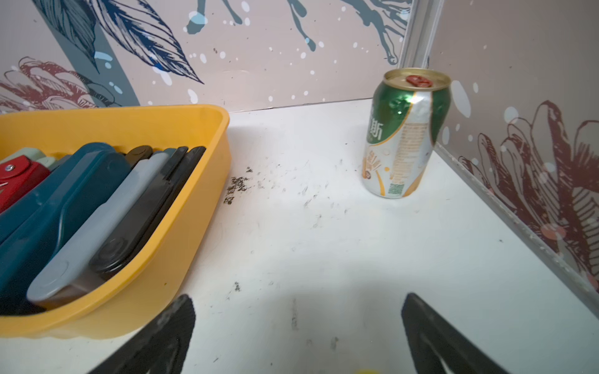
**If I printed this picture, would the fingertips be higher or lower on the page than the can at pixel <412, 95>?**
lower

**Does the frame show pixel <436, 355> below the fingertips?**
yes

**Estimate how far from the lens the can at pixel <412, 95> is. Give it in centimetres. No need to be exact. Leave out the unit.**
17

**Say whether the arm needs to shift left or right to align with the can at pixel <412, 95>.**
right

